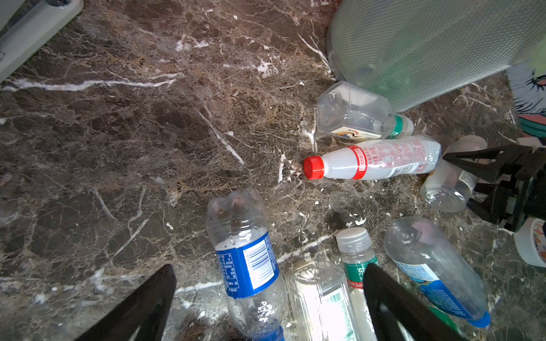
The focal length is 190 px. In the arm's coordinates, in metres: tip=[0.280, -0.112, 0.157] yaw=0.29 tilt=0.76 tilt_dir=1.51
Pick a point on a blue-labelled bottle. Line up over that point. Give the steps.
Blue-labelled bottle: at (244, 260)
Spot straight below the gripper: (235, 247)
Offset right in the picture: about 0.010 m
Offset up in the picture: about -0.010 m
Picture right, in the arm's axes = (cos(yaw), sin(yaw)) = (cos(0.29), sin(0.29)) = (0.958, 0.286)
Picture up, in the arm's axes = (-sin(yaw), cos(yaw)) = (-0.286, 0.958)
Move = offset right * picture right + offset up * picture up = 0.010 * (0.958, 0.286) + (-0.010) * (-0.286, 0.958) = (0.012, -0.007) m
New position = tip + move = (0.280, -0.112) + (0.012, -0.007) = (0.292, -0.119) m
Length of the move = sqrt(0.012^2 + (-0.007)^2) = 0.014 m
Already lined up (within 0.02 m)? 0.014 < 0.02, so yes
